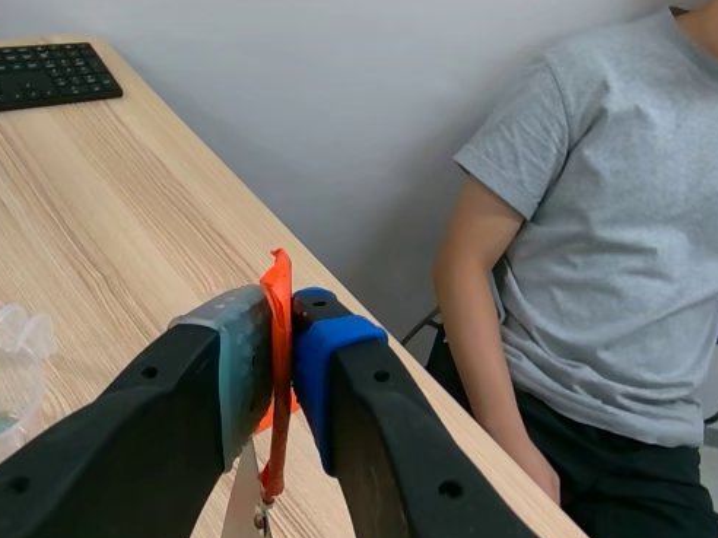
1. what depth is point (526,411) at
Approximately 0.799 m.
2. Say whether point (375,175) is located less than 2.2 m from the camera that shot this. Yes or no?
Yes.
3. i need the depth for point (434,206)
Approximately 1.053 m.
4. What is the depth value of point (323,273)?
Approximately 0.642 m.
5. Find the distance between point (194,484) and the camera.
Approximately 0.094 m.
